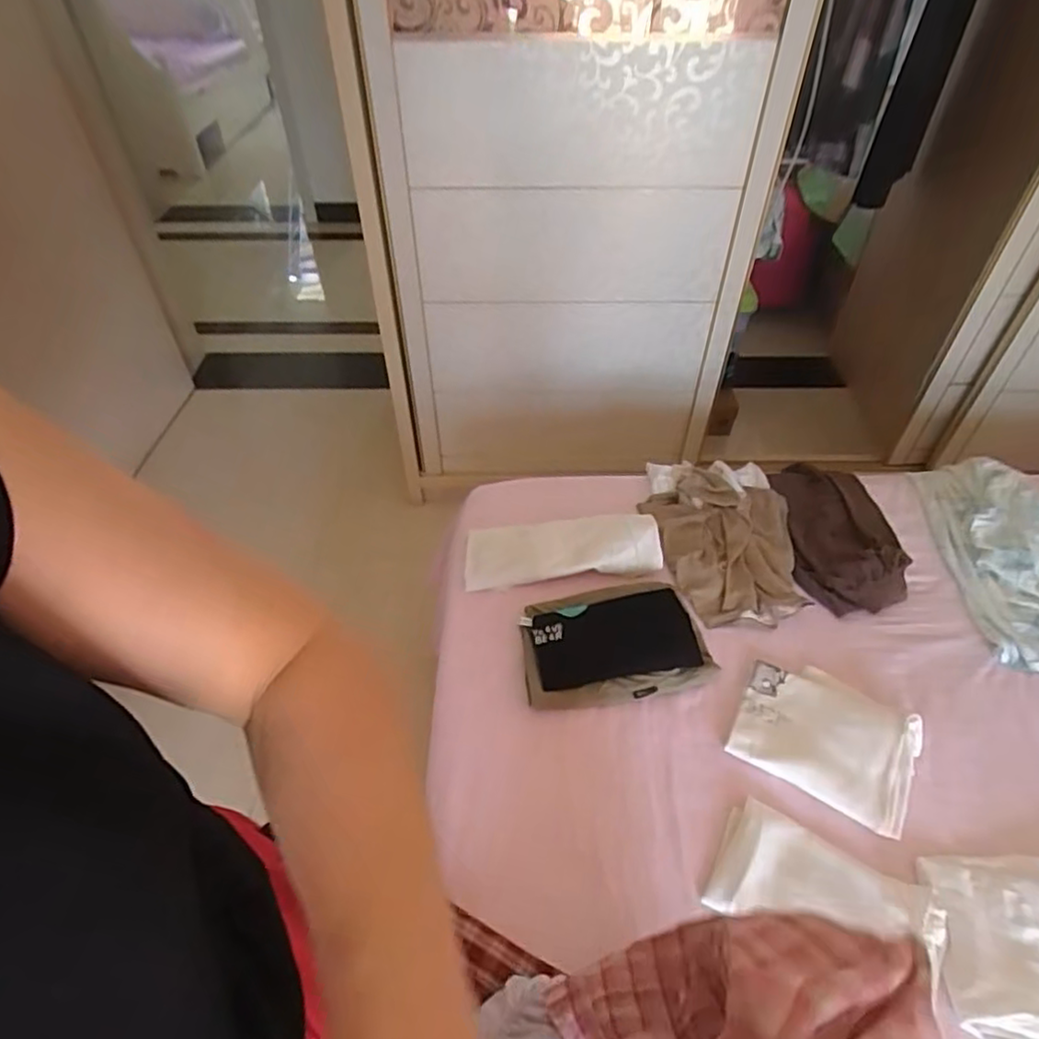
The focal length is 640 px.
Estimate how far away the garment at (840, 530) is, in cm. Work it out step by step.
Opposite edges: (804, 463), (874, 614)
True size ~ 30.5 cm
Size in the image = sqrt((874 - 804)**2 + (614 - 463)**2) = 166 px
Depth = focal length * true size / size in the image = 640 * 30.5 / 166 = 117.6 cm
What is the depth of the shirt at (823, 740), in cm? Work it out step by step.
Opposite edges: (740, 702), (912, 781)
True size ~ 27.0 cm
Size in the image = sqrt((912 - 740)**2 + (781 - 702)**2) = 189 px
Depth = focal length * true size / size in the image = 640 * 27.0 / 189 = 91.4 cm
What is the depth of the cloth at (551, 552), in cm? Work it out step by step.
Opposite edges: (464, 561), (660, 540)
True size ~ 34.8 cm
Size in the image = sqrt((660 - 464)**2 + (561 - 540)**2) = 197 px
Depth = focal length * true size / size in the image = 640 * 34.8 / 197 = 113.1 cm
